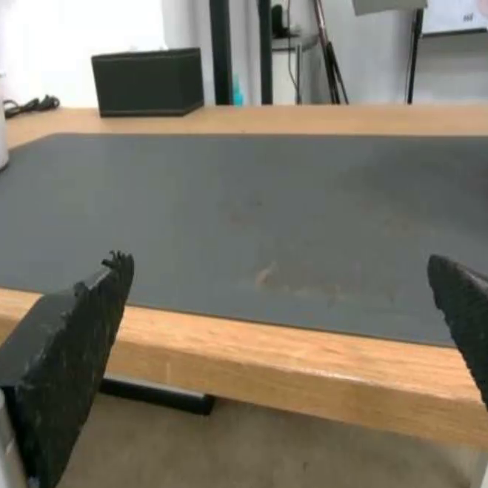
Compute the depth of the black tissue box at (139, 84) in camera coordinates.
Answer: Seen from the camera, the black tissue box at (139, 84) lies at a depth of 74.1 centimeters.
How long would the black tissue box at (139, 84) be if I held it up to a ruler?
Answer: The length of the black tissue box at (139, 84) is about 22.3 centimeters.
